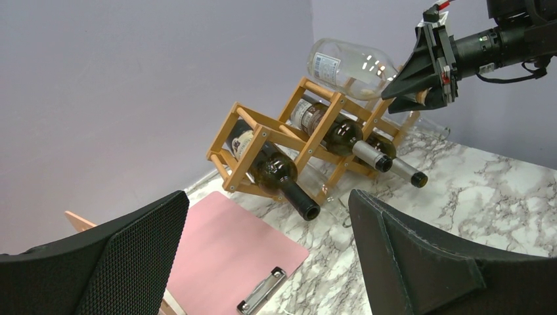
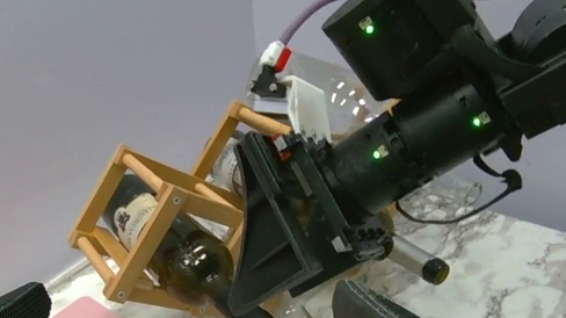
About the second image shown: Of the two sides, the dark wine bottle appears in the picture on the left.
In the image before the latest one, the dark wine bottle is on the right.
